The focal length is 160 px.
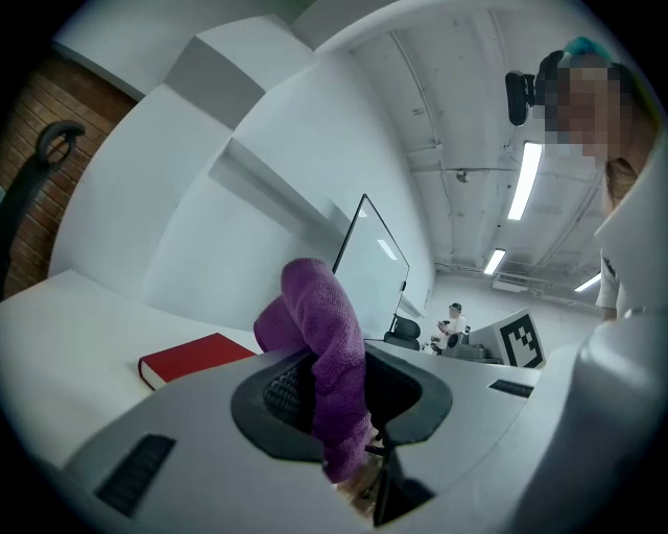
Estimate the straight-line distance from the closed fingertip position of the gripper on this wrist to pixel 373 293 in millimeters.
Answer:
1101

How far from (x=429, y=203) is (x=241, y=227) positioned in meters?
2.919

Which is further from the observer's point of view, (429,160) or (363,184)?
(429,160)

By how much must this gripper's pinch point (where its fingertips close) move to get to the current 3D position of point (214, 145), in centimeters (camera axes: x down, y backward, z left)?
(-49.6, -29.8, 45.2)

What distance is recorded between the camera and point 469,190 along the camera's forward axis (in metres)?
1.969

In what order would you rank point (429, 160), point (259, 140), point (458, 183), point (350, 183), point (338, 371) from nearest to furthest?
point (338, 371), point (259, 140), point (350, 183), point (429, 160), point (458, 183)

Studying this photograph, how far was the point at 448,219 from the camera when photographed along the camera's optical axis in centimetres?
257.6

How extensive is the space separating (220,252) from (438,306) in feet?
17.695

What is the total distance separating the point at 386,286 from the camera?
1.342 meters

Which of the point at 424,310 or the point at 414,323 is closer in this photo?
the point at 414,323

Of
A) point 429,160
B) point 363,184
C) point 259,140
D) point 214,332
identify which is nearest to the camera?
point 214,332

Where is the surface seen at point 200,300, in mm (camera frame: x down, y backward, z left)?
(168, -603, 635)

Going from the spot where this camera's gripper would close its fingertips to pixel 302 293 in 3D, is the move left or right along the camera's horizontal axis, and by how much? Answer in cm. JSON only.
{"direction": "left", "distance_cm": 2.9}

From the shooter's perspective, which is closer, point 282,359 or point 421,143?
point 282,359

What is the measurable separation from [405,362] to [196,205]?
853 millimetres

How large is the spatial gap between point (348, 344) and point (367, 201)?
39.13 inches

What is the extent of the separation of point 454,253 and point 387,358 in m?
4.861

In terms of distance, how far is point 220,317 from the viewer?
2.229ft

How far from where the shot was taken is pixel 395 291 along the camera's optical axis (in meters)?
1.523

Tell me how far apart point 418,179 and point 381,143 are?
1187 mm

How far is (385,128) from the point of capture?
4.309 ft

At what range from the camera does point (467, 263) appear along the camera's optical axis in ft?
12.497

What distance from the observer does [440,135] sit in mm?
1390

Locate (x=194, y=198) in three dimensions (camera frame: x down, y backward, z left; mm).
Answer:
(-293, -521, 614)

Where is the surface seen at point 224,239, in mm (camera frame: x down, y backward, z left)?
(-125, -657, 526)

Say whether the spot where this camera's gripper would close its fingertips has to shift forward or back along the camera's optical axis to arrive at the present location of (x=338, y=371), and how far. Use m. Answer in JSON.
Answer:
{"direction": "back", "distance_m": 0.037}

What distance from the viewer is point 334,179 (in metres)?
0.918
